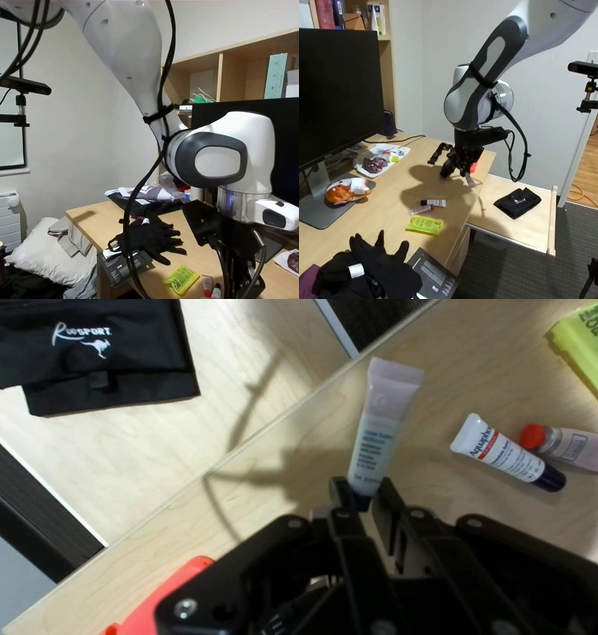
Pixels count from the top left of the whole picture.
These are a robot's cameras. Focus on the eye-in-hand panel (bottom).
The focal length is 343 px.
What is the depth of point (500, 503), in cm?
26.7
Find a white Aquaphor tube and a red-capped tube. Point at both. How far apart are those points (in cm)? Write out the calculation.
White Aquaphor tube: at (507, 455), depth ≈ 23.4 cm
Red-capped tube: at (575, 448), depth ≈ 23.5 cm
Gap across the image ≈ 4.7 cm
Depth gap = 23.5 - 23.4 = 0.1 cm
Distance = sqrt(gap across the image^2 + depth gap^2) = sqrt(4.7^2 + 0.1^2) = 4.7 cm
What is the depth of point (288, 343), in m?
0.304
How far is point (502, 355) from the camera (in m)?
0.229
